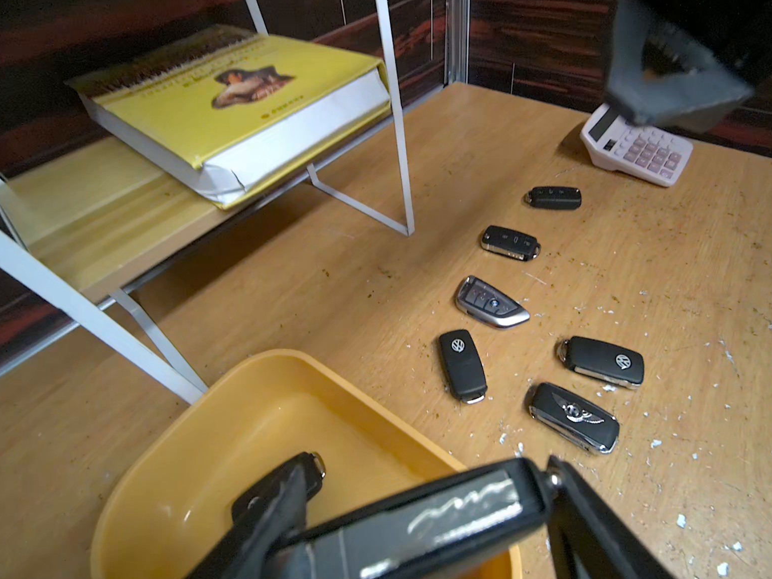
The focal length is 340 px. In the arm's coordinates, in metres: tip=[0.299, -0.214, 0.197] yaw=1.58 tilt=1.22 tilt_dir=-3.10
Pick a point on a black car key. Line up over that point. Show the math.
Black car key: at (459, 351)
Spot straight below the gripper: (441, 563)
Offset right in the picture ≈ 0.024 m
Offset up in the picture ≈ 0.148 m
Picture right, in the arm's axes = (cos(yaw), sin(yaw)) = (cos(1.58), sin(1.58)) = (-0.009, 1.000)
Picture up, in the arm's axes = (-sin(yaw), cos(yaw)) = (-1.000, -0.009)
Move = offset right × picture right + offset up × picture up = 0.024 × (-0.009, 1.000) + 0.148 × (-1.000, -0.009) = (-0.148, 0.023) m
Target = tip + move = (0.299, -0.214) + (-0.148, 0.023) = (0.151, -0.191) m
Length of the move = √((-0.148)² + 0.023²) = 0.150 m
Lined up to begin with (within 0.02 m)? 0.150 ≥ 0.02, so no
